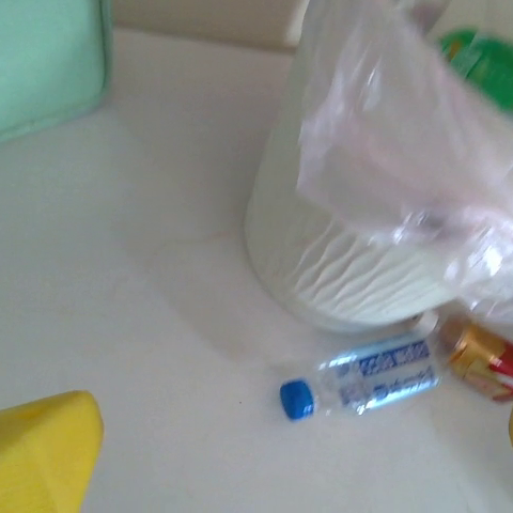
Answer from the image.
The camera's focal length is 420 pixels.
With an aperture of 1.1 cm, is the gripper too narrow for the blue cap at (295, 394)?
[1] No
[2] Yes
2

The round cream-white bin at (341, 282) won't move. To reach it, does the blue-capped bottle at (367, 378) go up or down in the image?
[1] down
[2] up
2

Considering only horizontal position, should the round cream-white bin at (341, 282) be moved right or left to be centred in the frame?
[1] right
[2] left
2

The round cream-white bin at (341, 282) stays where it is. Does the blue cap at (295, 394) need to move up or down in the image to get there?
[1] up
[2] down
1

